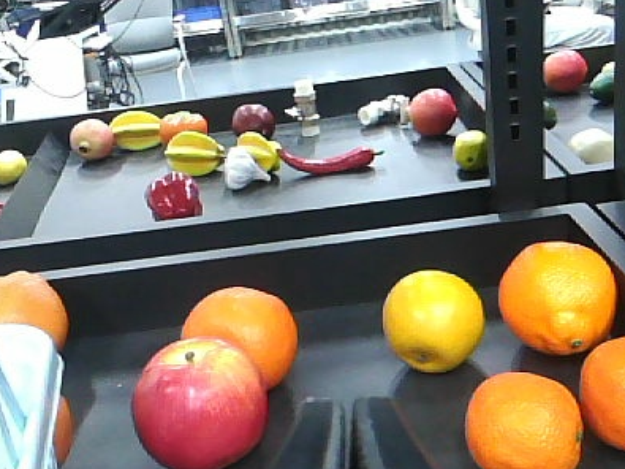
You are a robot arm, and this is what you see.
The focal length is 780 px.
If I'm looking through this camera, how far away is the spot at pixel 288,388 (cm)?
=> ~66 centimeters
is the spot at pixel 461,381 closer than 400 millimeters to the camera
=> no
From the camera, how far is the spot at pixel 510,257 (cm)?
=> ~77 centimeters
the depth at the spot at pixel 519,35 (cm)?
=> ~73 centimeters
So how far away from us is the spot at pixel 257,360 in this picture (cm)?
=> ~62 centimeters
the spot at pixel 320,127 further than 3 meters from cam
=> no
